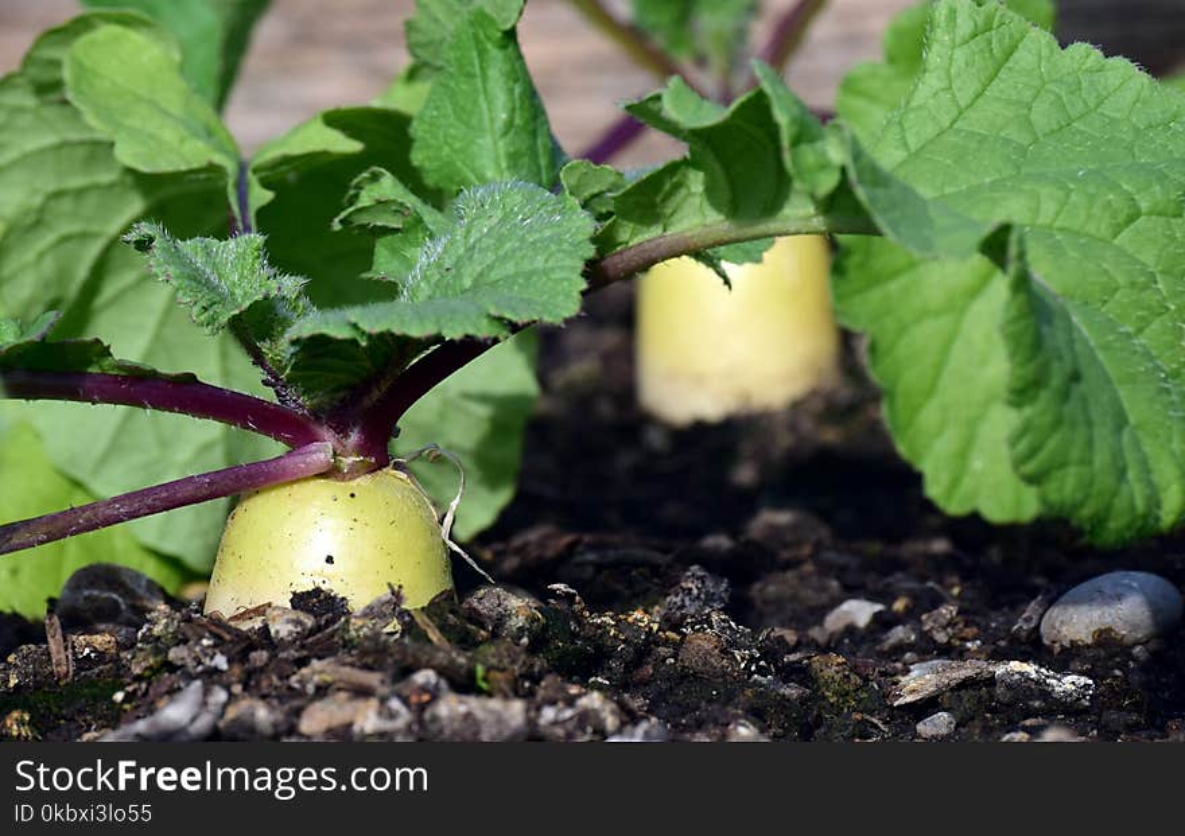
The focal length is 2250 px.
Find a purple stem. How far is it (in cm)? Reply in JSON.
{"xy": [410, 395], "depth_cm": 51.0}
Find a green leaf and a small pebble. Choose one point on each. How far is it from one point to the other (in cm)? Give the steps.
Green leaf: at (480, 272), depth ≈ 48.1 cm
Small pebble: at (178, 716), depth ≈ 45.3 cm
Difference in the image plane ≈ 10.9 cm
Depth difference = 48.1 - 45.3 = 2.8 cm
Straight-line distance = √(difference in the image plane² + depth difference²) = √(10.9² + 2.8²) = 11.3 cm
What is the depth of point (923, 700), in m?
0.506
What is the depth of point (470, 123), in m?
0.544
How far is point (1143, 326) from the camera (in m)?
0.485
